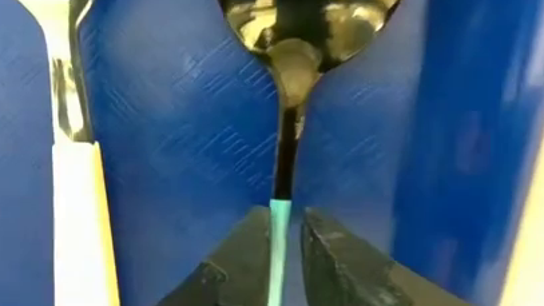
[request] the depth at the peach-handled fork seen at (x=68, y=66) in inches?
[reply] 3.7 inches.
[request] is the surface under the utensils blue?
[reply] Yes, the surface under the utensils is blue.
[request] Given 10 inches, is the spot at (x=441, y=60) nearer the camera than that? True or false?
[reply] True.
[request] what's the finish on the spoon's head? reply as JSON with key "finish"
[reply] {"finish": "shiny gold metallic"}
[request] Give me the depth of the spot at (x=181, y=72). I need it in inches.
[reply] 4.2 inches.
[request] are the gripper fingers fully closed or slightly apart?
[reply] slightly apart
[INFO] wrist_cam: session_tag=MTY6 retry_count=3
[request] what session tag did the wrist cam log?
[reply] The session tag logged was MTY6.
